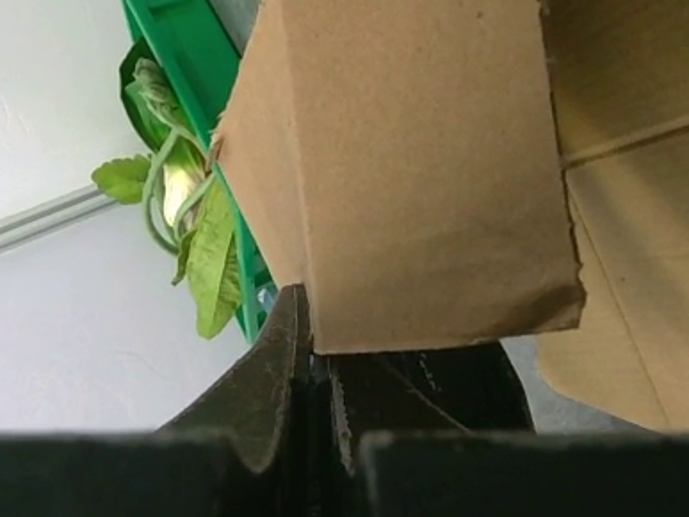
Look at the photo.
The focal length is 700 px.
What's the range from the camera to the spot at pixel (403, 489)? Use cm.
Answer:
3.4 cm
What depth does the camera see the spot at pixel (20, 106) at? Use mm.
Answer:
739 mm
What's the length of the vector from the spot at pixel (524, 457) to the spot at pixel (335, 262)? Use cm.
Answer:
7.0 cm
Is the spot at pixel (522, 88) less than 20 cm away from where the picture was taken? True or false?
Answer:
true
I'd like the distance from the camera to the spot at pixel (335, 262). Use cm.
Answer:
10.3 cm
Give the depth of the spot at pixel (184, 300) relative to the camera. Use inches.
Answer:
35.1 in
